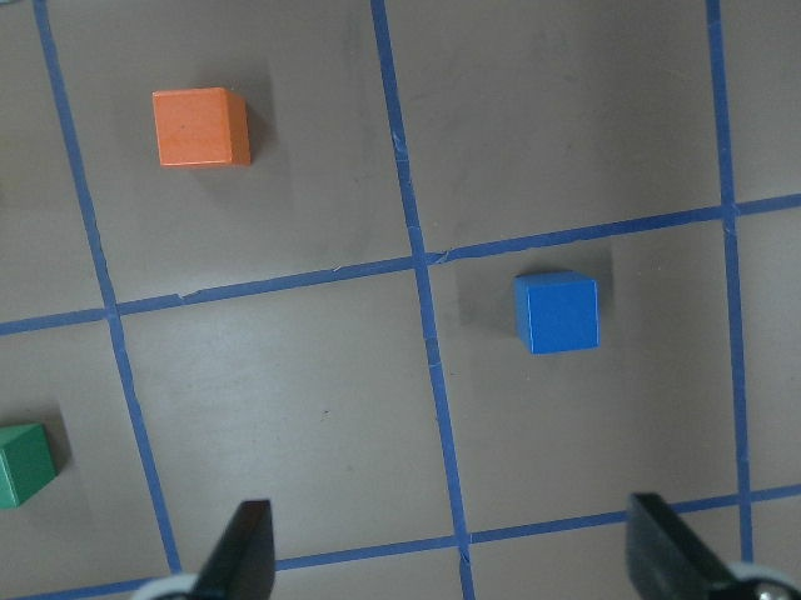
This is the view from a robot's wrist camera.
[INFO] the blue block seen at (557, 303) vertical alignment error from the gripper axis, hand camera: Up 2.8 centimeters
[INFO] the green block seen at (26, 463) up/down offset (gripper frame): Down 10.2 centimeters
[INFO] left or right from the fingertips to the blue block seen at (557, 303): Right
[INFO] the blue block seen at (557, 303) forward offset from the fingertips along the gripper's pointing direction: 24.8 centimeters
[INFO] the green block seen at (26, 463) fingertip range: 42.8 centimeters
